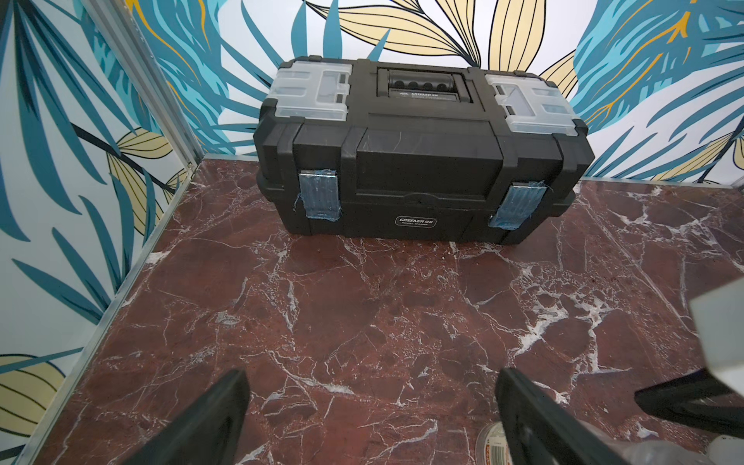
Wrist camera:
From the image, estimate how long the black toolbox really is. Answer: approximately 38.8 centimeters
how far away is the black toolbox from the camera in this shot Answer: approximately 28.9 centimeters
